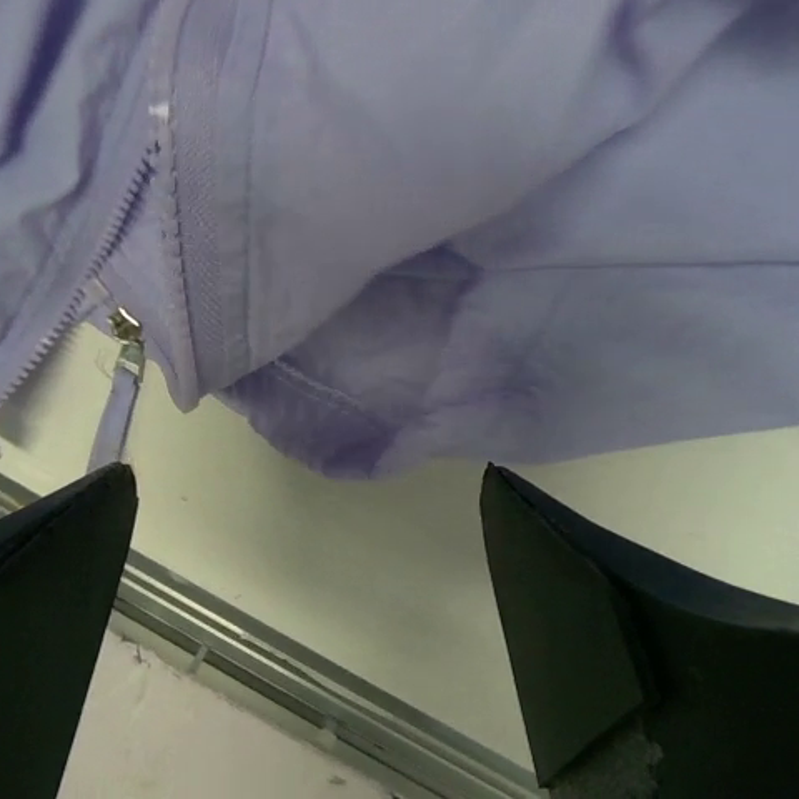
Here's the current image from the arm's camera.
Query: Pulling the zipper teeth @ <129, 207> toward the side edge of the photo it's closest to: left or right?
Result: left
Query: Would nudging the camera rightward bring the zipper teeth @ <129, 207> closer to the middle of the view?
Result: no
